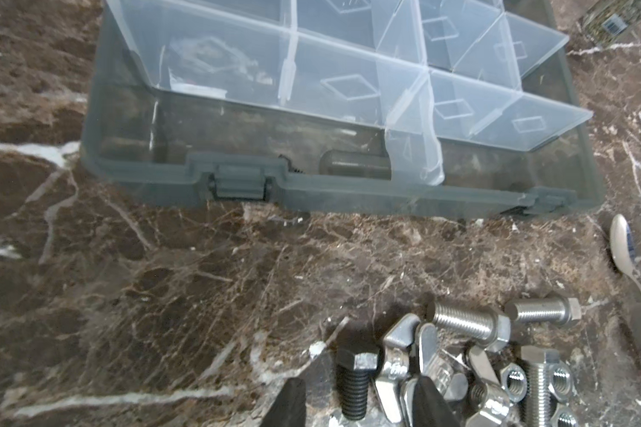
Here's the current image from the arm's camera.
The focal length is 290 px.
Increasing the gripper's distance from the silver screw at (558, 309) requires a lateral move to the left.
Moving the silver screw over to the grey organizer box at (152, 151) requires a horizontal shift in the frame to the left.
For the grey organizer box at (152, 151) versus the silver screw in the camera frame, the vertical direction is up.
